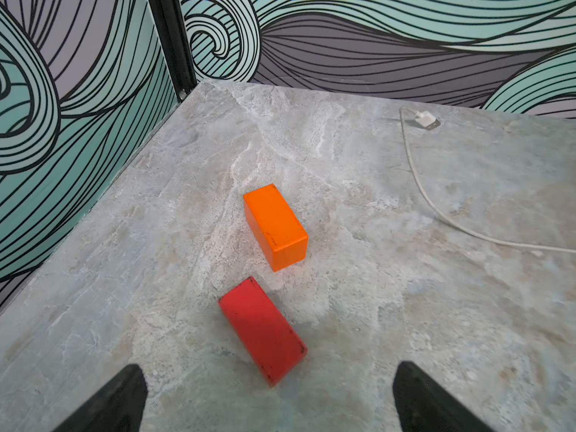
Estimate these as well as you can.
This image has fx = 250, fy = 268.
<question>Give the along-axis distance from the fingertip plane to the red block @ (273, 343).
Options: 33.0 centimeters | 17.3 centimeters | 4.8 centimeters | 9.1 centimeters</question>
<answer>4.8 centimeters</answer>
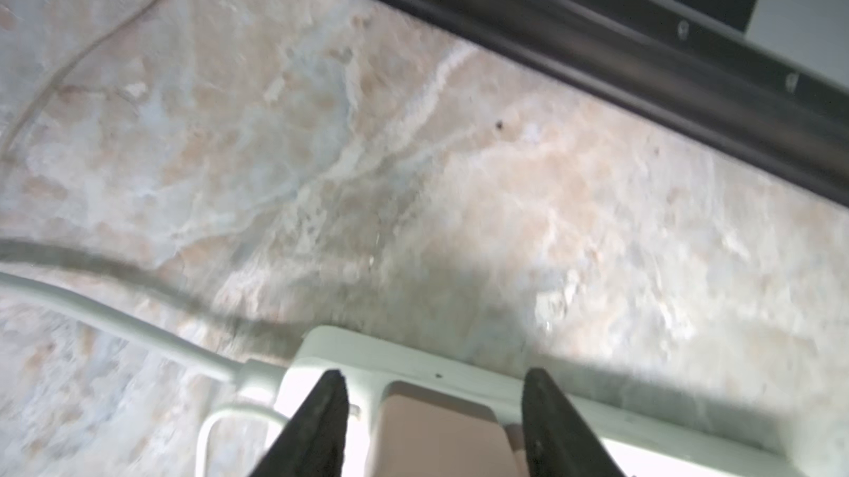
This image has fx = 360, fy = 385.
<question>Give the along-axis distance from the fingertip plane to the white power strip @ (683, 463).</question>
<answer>1.0 centimeters</answer>
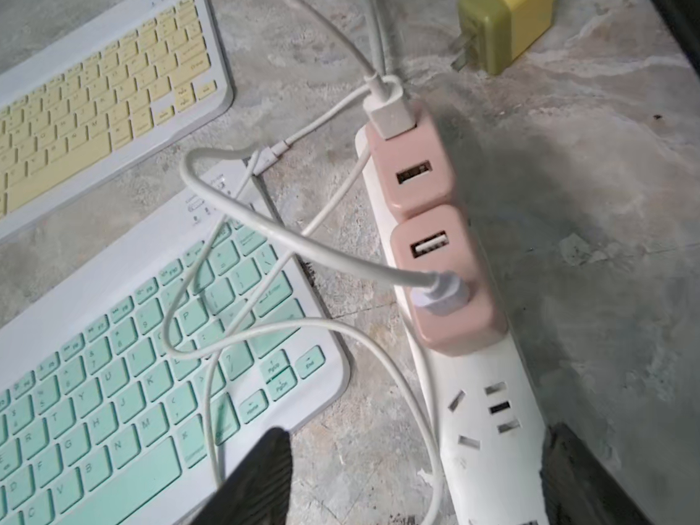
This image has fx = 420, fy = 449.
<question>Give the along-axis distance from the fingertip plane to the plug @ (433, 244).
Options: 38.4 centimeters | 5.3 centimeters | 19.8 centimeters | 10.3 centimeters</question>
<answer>5.3 centimeters</answer>
